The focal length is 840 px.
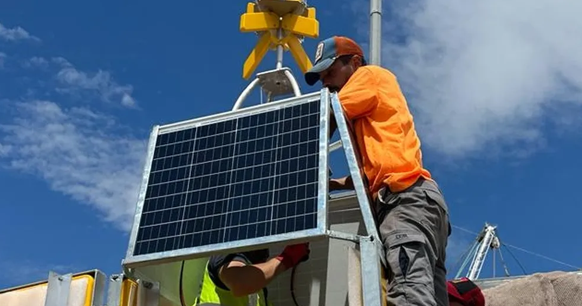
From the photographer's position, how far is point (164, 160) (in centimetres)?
461

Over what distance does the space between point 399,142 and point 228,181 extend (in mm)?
950

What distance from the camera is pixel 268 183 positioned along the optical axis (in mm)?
4217

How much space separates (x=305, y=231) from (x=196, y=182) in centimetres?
84

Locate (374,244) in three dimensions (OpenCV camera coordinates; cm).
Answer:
(39, 42, 385)

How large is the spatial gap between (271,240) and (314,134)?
670 mm

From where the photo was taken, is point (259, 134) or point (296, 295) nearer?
point (259, 134)

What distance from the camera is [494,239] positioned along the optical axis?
27533mm

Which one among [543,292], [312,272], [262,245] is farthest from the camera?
[543,292]

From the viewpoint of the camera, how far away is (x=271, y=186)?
419 cm

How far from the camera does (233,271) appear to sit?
4.38 metres

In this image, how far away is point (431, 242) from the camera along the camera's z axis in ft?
14.1

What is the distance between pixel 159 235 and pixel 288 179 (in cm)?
71

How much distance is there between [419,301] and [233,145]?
131cm

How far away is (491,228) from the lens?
27448mm

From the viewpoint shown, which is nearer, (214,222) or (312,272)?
(214,222)

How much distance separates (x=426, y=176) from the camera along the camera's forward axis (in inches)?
178

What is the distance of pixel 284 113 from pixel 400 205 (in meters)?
0.78

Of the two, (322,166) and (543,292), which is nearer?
(322,166)

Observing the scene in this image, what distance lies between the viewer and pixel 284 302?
5.36 m

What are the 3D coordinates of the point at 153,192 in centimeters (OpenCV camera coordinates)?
(-73, 21, 448)

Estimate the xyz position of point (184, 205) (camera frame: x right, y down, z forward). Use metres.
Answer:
(-0.55, 0.27, 4.34)

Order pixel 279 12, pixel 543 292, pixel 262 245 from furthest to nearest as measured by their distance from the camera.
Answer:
pixel 279 12
pixel 543 292
pixel 262 245
